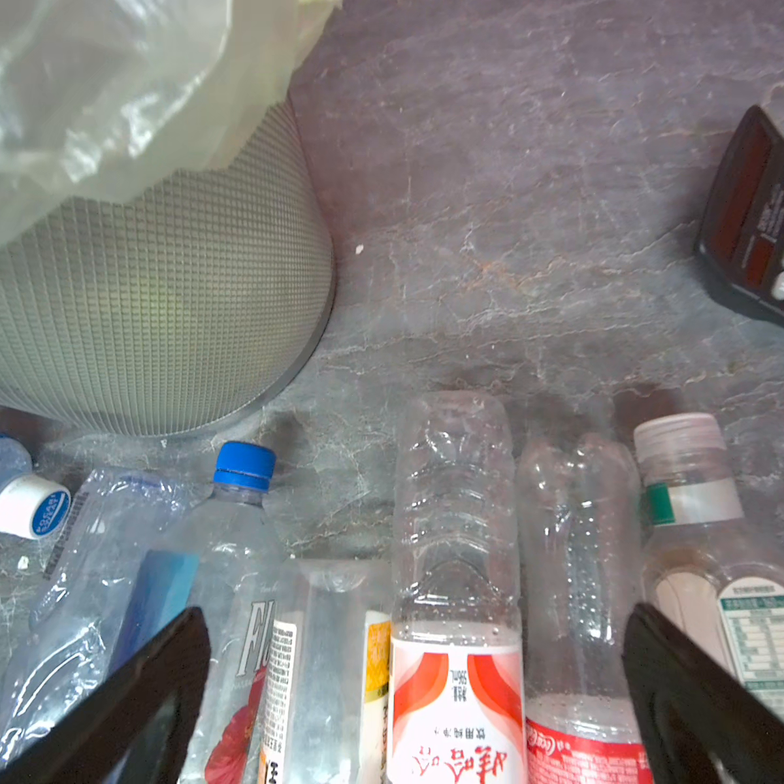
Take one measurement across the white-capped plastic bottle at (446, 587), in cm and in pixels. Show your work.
True span ≈ 5.8 cm
Edges: (394, 587), (518, 587)
Span in the image = 518 - 394 = 124 px
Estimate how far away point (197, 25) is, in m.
0.08
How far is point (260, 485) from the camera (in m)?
0.24
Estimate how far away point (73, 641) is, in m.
0.21
